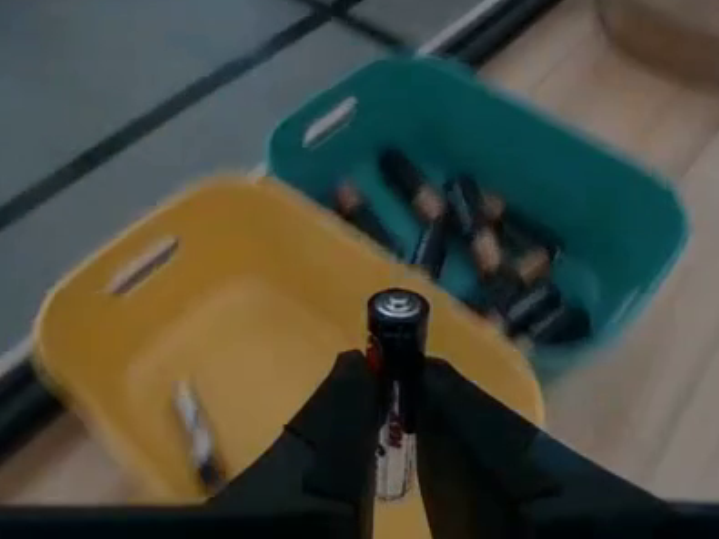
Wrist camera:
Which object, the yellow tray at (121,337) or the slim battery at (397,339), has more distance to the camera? the yellow tray
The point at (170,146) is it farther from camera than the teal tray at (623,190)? yep
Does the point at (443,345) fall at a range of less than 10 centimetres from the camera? nope
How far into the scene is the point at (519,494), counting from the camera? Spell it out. six centimetres
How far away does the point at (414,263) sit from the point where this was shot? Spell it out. twenty-six centimetres
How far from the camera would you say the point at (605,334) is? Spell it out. nineteen centimetres
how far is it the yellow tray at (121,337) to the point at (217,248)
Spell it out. five centimetres
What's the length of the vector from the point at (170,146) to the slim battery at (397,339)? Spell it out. one hundred fifty-two centimetres
